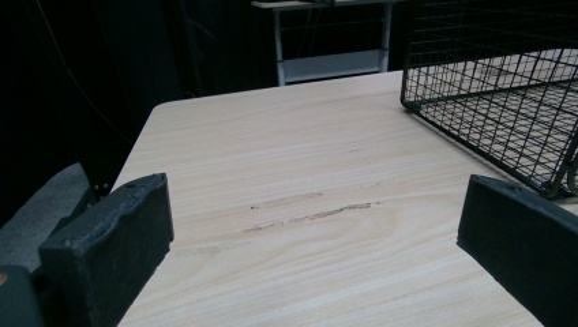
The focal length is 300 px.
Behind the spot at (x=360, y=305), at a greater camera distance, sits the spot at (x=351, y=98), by 29.2 centimeters.
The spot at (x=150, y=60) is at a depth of 123.7 centimeters.
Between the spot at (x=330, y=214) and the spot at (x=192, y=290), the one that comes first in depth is the spot at (x=192, y=290).
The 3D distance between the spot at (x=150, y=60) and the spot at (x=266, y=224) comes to 125.8 centimeters.
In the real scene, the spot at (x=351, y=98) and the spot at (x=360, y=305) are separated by 34.5 centimeters, point to point.
